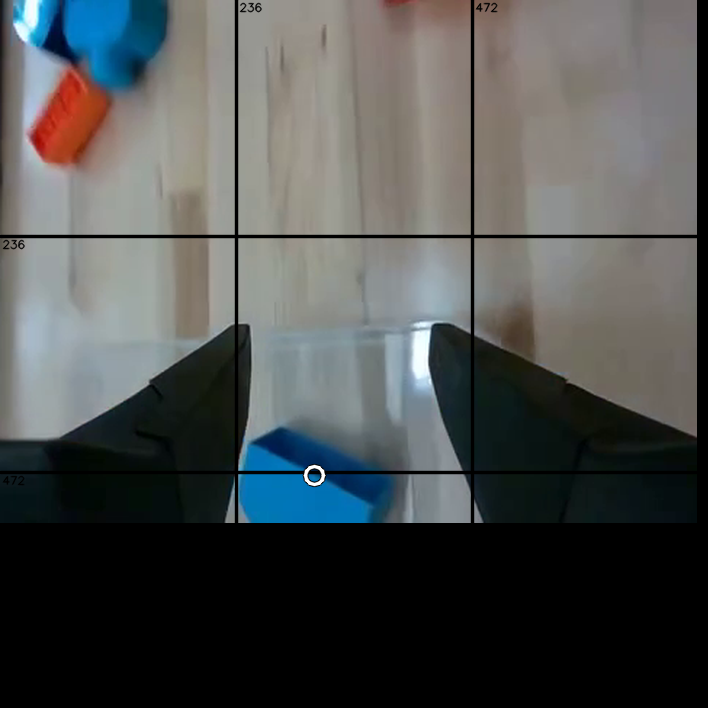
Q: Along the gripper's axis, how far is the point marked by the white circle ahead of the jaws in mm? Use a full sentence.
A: The along-axis distance from the fingertips to the point marked by the white circle works out to 63 mm.
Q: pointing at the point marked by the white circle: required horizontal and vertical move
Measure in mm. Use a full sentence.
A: The in-plane displacement between the gripper axis and the point marked by the white circle amounts to 3 mm left and 99 mm down.
